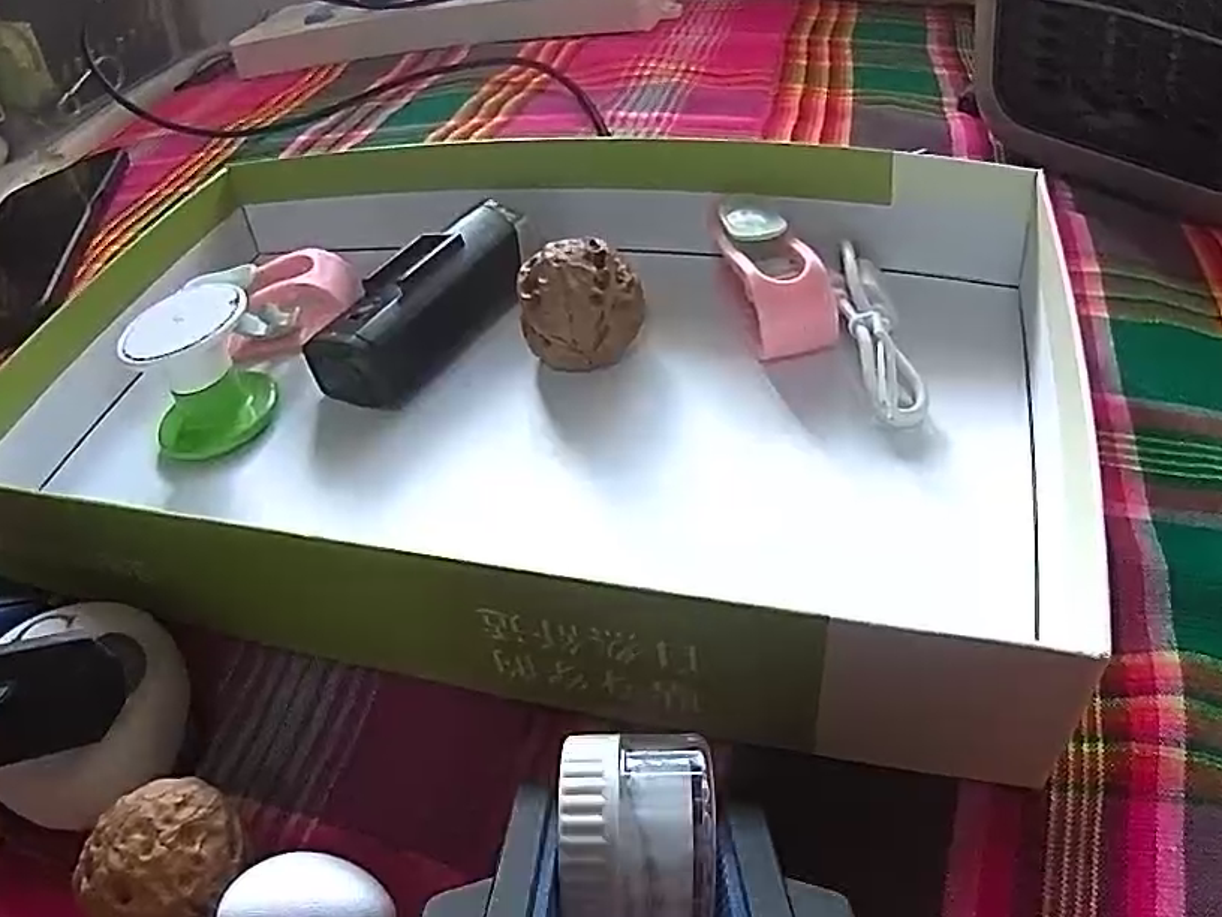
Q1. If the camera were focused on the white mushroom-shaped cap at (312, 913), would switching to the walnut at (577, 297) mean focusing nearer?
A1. no

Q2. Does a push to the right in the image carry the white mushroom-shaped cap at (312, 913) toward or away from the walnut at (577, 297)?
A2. toward

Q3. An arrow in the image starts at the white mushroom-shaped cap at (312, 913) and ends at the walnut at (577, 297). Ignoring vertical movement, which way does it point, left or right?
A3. right

